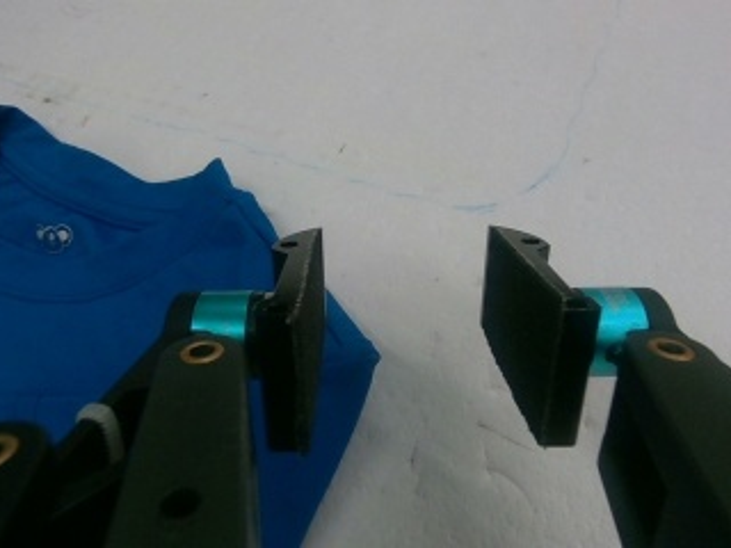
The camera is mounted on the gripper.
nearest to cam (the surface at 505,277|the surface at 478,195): the surface at 505,277
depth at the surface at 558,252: 6.0 inches
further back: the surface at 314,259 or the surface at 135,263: the surface at 135,263
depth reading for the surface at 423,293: 6.0 inches
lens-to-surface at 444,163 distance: 7.0 inches
